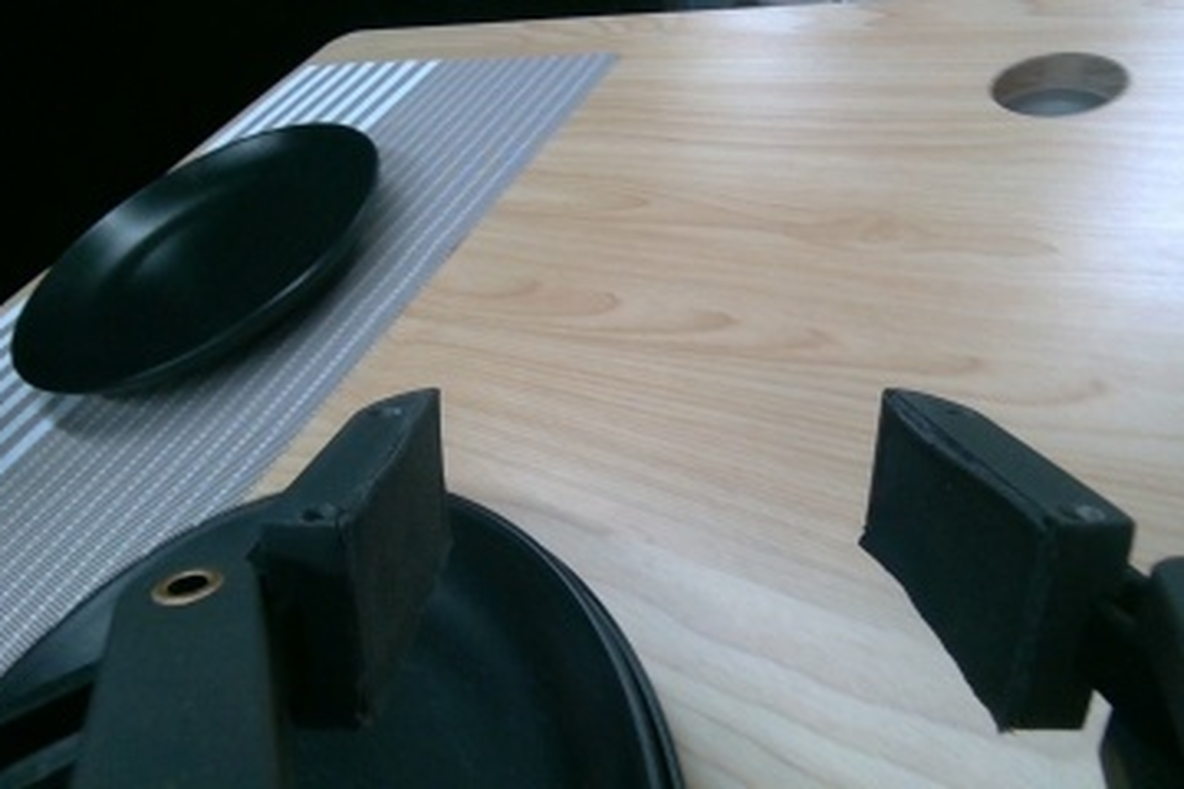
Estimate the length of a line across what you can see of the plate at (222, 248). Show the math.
Actual span ≈ 20.4 cm
Opposite edges: (22, 373), (376, 152)
Span in the image = √((376 − 22)² + (373 − 152)²) = 417 px
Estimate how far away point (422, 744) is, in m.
0.189
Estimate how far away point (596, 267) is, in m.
0.311
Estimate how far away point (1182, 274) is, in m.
0.226
